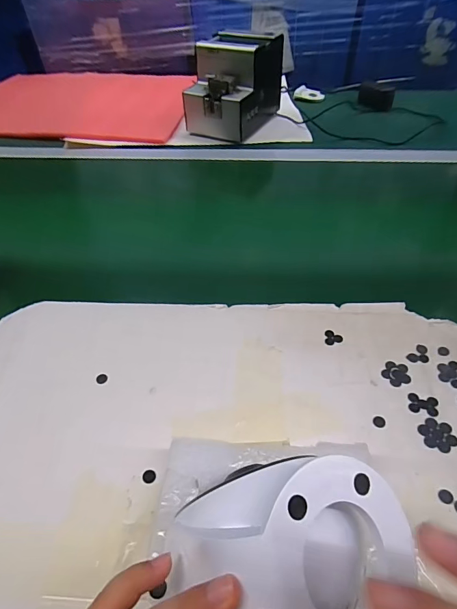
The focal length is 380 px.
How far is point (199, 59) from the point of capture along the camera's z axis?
71.2 centimetres

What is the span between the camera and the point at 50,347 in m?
0.388

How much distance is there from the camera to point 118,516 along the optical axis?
0.283m

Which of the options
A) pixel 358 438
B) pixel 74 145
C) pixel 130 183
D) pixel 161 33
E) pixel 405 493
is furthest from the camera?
pixel 130 183

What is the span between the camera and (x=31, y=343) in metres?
0.391

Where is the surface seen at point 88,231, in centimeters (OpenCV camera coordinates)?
(-41.8, -21.8, 114.2)

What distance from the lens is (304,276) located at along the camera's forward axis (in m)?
1.215

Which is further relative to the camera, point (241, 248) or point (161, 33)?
point (241, 248)

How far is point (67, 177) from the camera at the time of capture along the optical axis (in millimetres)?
1072

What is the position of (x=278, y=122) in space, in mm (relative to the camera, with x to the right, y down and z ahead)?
(105, -382, 800)

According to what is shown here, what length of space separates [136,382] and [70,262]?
907 mm

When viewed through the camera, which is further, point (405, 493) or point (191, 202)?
point (191, 202)

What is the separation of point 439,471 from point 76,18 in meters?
1.191

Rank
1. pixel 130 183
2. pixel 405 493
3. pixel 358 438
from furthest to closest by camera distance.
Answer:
pixel 130 183 → pixel 358 438 → pixel 405 493

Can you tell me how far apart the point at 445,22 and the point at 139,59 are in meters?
0.764

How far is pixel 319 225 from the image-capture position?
3.904ft

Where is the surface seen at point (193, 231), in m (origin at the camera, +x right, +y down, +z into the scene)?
(-0.112, -0.236, 1.237)

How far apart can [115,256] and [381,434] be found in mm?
1016

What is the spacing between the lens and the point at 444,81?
1.010 metres

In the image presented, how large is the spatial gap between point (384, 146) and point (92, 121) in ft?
2.225

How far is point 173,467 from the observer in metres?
0.272

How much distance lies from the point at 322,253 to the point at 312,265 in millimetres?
49

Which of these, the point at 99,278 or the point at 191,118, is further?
the point at 99,278
